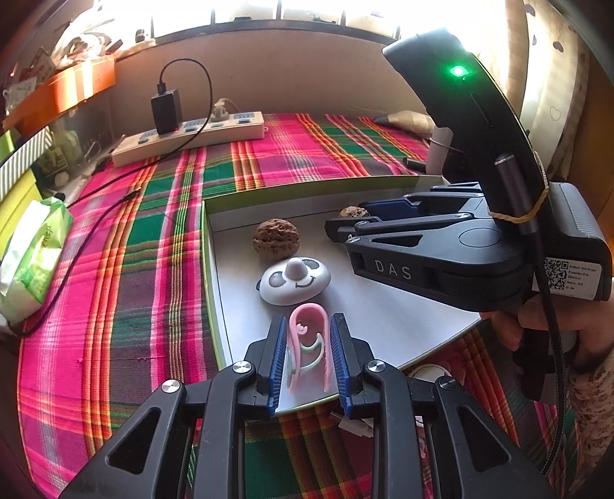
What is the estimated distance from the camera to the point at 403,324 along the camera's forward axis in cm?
14.9

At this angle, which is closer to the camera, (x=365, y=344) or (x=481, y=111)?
(x=481, y=111)

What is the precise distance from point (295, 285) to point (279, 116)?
393 millimetres

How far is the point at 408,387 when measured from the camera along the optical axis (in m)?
0.066

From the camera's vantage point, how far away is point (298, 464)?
9.2cm

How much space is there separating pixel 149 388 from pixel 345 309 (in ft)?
0.454

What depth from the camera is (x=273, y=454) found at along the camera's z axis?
0.311ft

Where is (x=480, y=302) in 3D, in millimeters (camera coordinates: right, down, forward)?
(56, 13, 63)

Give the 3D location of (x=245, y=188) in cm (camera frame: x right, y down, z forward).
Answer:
(-6.5, -7.5, 22.6)

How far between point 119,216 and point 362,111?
1.791 ft

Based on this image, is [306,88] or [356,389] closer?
[356,389]

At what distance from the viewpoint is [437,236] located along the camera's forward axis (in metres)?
0.083

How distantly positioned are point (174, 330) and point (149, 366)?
1.21 inches

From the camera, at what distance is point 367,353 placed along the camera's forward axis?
0.289 feet

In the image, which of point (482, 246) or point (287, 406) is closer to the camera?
point (482, 246)

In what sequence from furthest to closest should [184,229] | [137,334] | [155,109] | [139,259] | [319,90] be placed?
[319,90] > [155,109] > [184,229] > [139,259] > [137,334]

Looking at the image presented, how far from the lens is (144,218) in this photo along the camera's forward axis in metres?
0.191

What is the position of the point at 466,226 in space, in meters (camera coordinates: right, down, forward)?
(0.062, -0.014, 0.078)

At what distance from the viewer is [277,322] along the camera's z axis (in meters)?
0.109

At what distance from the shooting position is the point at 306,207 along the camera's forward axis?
0.197 m

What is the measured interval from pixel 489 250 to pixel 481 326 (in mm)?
137

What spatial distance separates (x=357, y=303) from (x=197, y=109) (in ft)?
1.668

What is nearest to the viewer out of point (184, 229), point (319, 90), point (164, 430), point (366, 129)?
point (164, 430)
